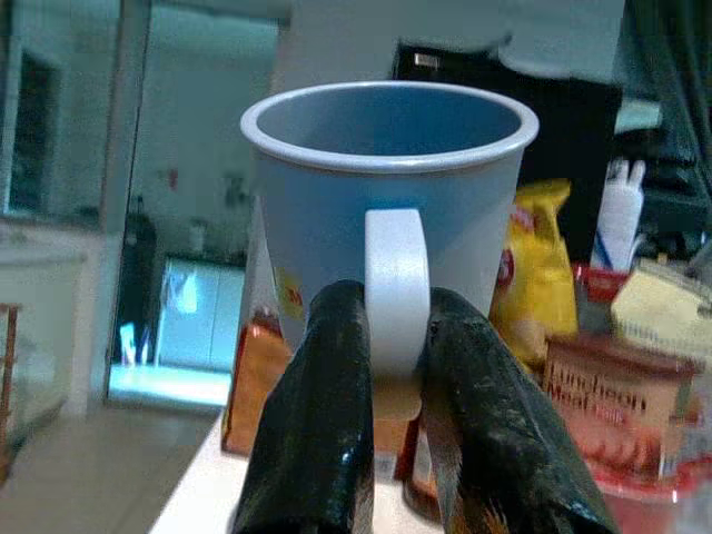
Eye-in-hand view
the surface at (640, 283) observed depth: 42.0 centimeters
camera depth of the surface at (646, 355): 31.5 centimeters
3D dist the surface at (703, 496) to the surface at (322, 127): 40.6 centimeters
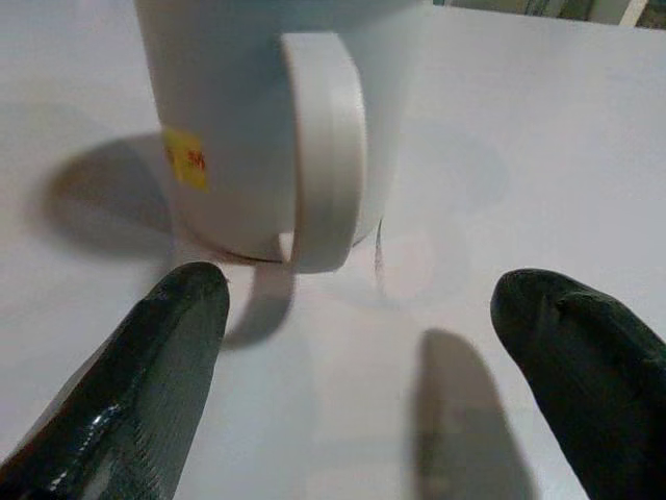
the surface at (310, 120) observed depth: 7.5 centimeters
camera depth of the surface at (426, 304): 13.1 centimeters
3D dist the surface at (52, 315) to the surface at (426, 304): 10.9 centimeters
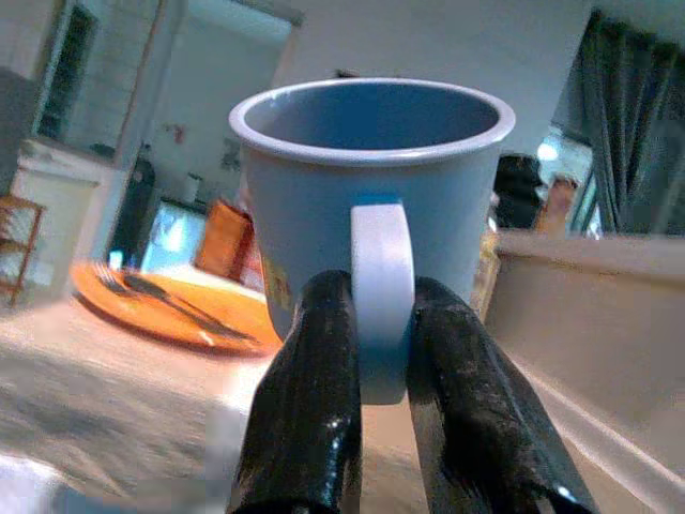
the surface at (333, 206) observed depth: 10.4 centimeters
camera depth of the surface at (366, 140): 16.5 centimeters
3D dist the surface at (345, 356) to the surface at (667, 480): 44.9 centimeters
